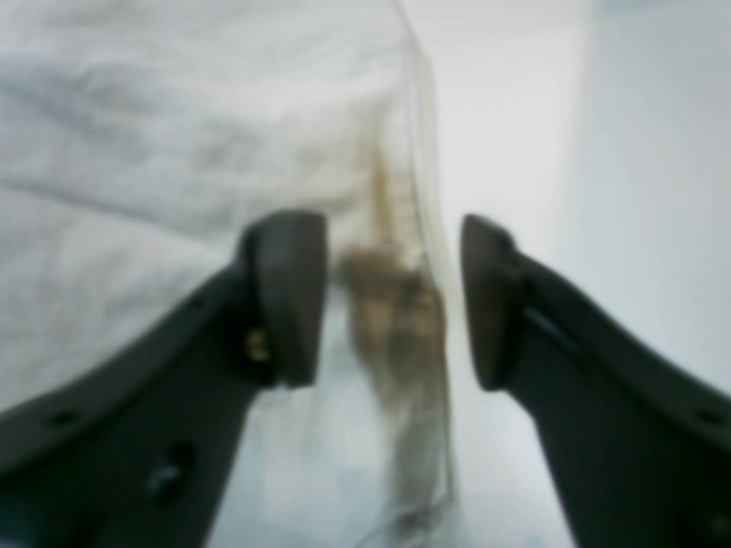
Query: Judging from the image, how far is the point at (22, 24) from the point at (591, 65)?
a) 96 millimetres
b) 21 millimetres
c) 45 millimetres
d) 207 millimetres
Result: d
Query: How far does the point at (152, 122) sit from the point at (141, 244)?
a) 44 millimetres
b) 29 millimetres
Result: a
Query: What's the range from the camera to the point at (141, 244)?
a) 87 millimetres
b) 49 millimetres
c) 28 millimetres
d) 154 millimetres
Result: d
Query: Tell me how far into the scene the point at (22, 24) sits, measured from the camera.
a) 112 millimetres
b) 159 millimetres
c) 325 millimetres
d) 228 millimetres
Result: b
